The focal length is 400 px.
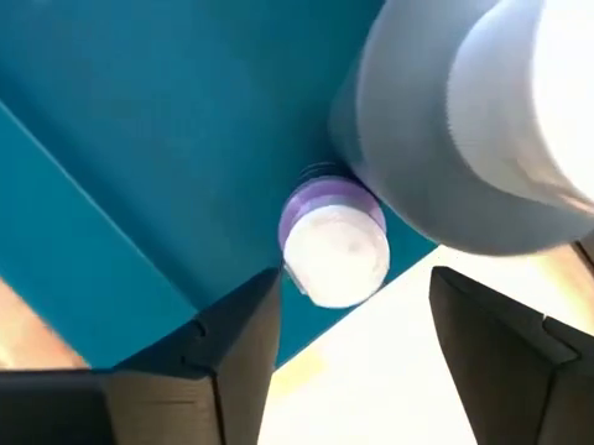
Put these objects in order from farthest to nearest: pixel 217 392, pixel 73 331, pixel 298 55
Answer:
pixel 298 55, pixel 73 331, pixel 217 392

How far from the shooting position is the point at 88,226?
192 millimetres

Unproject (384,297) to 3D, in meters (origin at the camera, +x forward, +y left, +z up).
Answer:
(0.209, -0.046, -0.039)

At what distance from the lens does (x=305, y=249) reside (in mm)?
102

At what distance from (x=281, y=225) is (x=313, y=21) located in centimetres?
11.7

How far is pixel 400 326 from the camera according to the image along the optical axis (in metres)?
0.212

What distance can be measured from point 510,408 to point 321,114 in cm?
15.2

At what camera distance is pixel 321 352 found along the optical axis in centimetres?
21.7

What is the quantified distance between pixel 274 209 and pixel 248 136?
1.48 inches

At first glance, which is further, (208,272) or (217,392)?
(208,272)

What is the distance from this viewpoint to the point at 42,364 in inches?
8.89

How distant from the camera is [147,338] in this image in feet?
0.577

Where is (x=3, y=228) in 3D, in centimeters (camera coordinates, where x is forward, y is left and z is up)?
(15.3, 10.6, -0.2)

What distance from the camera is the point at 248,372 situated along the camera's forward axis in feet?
0.251

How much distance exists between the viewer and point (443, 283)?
0.093 metres

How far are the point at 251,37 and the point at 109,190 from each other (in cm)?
10.2

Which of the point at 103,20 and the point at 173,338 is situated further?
the point at 103,20

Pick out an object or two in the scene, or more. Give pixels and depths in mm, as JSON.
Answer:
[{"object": "taller grey bottle", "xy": [478, 137], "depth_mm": 45}]
